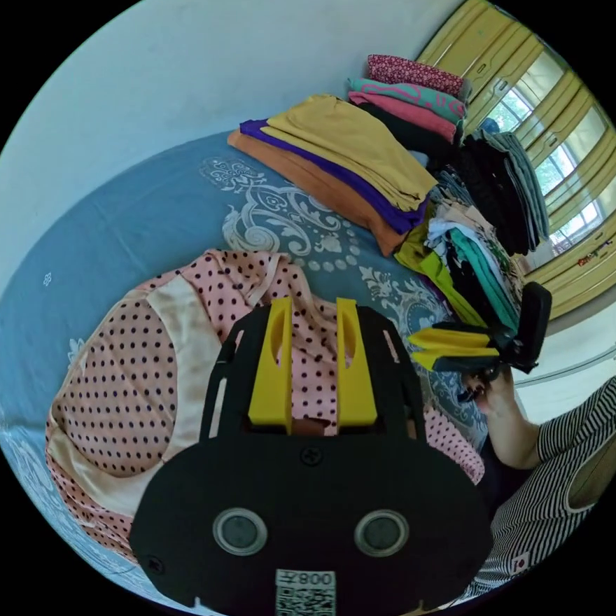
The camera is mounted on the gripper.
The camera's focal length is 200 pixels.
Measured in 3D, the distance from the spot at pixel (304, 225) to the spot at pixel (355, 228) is 13 cm.
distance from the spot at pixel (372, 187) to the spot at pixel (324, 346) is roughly 32 cm
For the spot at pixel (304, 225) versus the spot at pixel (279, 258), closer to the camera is the spot at pixel (279, 258).
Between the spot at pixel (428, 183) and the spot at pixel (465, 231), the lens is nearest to the spot at pixel (465, 231).
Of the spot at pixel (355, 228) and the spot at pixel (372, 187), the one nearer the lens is the spot at pixel (372, 187).
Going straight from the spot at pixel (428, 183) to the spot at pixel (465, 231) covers 24 cm.
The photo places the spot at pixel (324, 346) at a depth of 29 cm.
